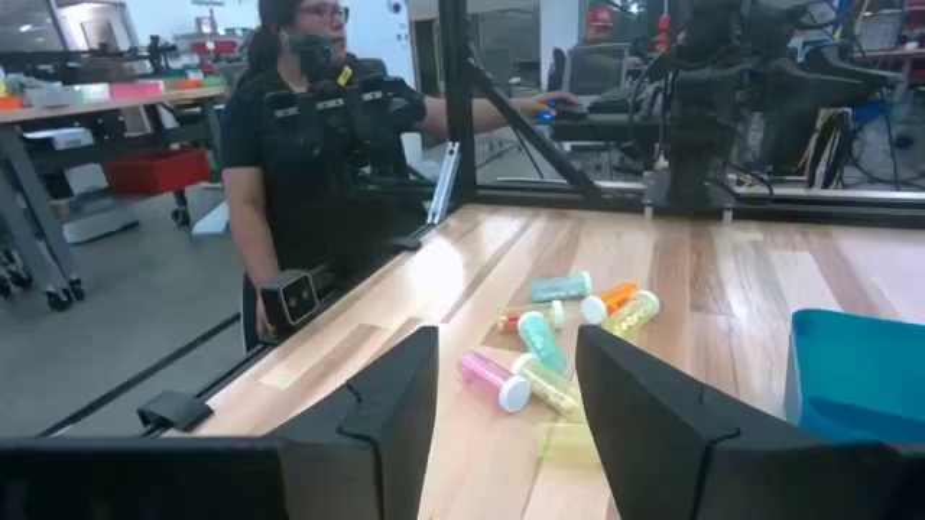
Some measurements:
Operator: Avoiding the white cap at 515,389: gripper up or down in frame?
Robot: up
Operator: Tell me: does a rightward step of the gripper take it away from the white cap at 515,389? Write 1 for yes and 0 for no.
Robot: 0
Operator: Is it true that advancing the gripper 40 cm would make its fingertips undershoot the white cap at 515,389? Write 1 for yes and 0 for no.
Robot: 0
